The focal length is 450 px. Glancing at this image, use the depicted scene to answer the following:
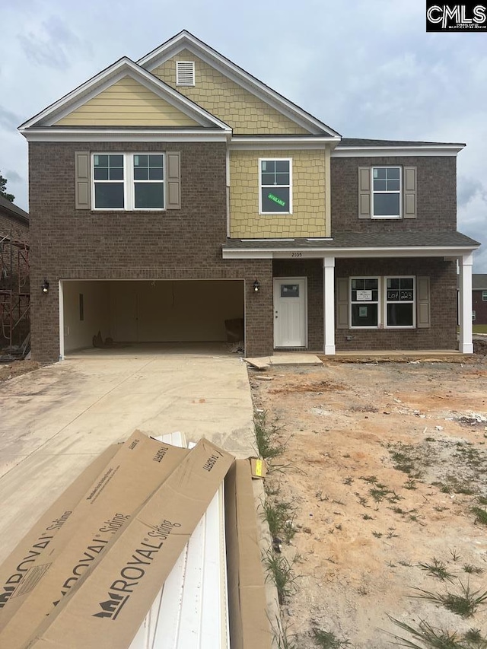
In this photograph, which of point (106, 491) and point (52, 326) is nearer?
point (106, 491)

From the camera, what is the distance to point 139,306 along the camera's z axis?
18.4 meters

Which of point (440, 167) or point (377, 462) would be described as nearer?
point (377, 462)

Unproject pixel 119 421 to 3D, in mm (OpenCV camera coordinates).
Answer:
(-1664, 1301, 6086)

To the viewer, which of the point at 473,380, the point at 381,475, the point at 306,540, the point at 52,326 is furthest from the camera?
the point at 52,326

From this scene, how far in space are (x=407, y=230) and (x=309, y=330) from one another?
4.40m

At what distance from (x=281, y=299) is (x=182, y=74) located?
7362 mm

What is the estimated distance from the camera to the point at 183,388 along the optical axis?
8.24 m

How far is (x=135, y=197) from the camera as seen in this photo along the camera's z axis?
480 inches

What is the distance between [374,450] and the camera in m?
5.00

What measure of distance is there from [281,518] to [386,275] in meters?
11.4

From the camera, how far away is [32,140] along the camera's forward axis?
39.6 ft

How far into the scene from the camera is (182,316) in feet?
60.4

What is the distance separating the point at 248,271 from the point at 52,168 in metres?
5.94

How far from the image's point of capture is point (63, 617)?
2.01 m

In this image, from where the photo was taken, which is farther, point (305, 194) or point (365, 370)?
point (305, 194)

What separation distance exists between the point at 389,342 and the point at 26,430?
1074cm

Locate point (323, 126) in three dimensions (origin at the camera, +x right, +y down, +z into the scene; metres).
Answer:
(2.29, -5.64, 12.89)

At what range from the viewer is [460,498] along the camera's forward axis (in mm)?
3838

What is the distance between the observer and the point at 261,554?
2.93m

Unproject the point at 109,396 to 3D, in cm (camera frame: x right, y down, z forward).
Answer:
(-227, 123, 768)

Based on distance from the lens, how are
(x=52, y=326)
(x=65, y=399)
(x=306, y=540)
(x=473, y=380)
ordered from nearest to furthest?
(x=306, y=540), (x=65, y=399), (x=473, y=380), (x=52, y=326)

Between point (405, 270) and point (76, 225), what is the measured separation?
9.62 metres
